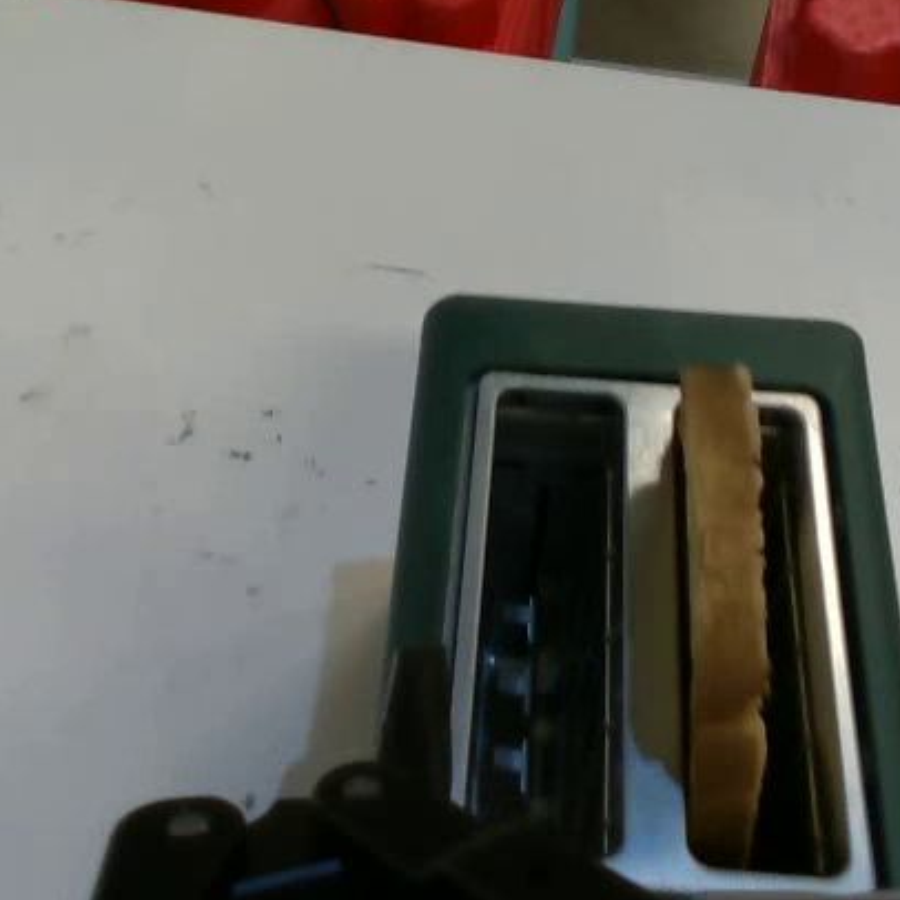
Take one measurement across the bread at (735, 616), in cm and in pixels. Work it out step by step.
Actual span ~ 1.6 cm
Endpoints: (688, 618), (766, 616)
Apparent span = sqrt((766 - 688)**2 + (618 - 616)**2) = 78 px
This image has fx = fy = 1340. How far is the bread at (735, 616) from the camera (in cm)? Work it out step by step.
Depth = focal length * actual span / apparent span = 1340 * 1.6 / 78 = 27.5 cm
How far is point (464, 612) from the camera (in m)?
0.317
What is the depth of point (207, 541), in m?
0.516
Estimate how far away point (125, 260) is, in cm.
60.7
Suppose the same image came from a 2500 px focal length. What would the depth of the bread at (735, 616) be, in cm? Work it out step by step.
Depth = focal length * actual span / apparent span = 2500 * 1.6 / 78 = 51.3 cm
